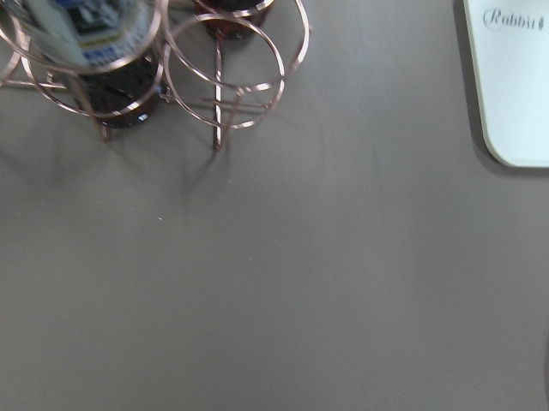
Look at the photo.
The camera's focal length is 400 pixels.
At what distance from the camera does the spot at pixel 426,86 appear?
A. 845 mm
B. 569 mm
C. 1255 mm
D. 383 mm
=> D
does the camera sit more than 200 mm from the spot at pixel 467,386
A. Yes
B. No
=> A
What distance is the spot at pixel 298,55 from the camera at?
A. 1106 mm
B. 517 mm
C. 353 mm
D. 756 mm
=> C
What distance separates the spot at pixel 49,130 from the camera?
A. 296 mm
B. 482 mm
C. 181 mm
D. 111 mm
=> A
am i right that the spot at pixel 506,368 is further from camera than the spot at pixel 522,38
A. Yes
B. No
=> B
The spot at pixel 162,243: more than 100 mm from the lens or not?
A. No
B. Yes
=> B
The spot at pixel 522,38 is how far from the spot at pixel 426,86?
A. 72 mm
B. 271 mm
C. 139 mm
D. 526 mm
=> C
